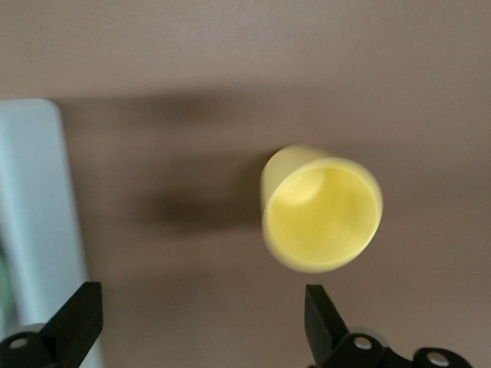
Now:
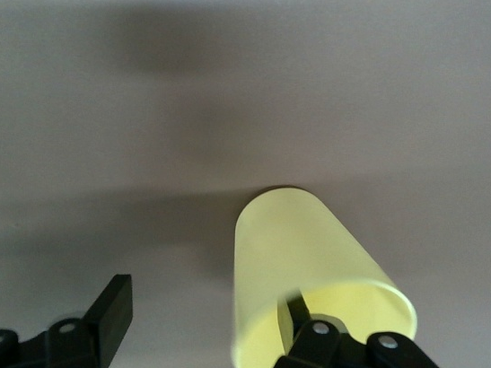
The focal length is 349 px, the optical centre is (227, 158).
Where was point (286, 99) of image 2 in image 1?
[359, 145]
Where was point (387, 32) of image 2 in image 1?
[415, 105]
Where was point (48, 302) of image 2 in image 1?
[199, 291]
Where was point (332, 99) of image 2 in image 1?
[386, 144]
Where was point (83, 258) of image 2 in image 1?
[228, 256]
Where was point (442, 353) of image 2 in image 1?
[485, 339]
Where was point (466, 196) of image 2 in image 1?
[480, 204]
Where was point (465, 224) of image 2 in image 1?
[483, 225]
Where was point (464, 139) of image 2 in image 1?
[471, 165]
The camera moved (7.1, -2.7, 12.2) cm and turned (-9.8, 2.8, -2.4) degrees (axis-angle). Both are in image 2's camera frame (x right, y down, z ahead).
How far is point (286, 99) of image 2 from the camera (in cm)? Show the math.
In image 1: (359, 145)
Lens distortion: small
Corrected for the turn = (359, 145) rotated by (9.8, -2.8, 2.4) degrees = (344, 90)
Disparity in x = 344 - 286 = 58 px
Pixels from centre = 344 - 227 = 117 px
Depth = (focal length * move right - pixels from centre * move ahead) / disparity = (349 * 7.1 - 117 * 12.2) / 58 = (2477.9 - 1427.4) / 58 = 1050.5 / 58 = 18.1 cm
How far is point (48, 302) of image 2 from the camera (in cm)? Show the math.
In image 1: (199, 291)
Lens distortion: small
Corrected for the turn = (199, 291) rotated by (9.8, -2.8, 2.4) degrees = (179, 225)
Disparity in x = 179 - 48 = 131 px
Pixels from centre = 179 - 227 = -48 px
Depth = (focal length * move right - pixels from centre * move ahead) / disparity = (349 * 7.1 - (-48) * 12.2) / 131 = (2477.9 - (-585.6)) / 131 = 3063.5 / 131 = 23.4 cm
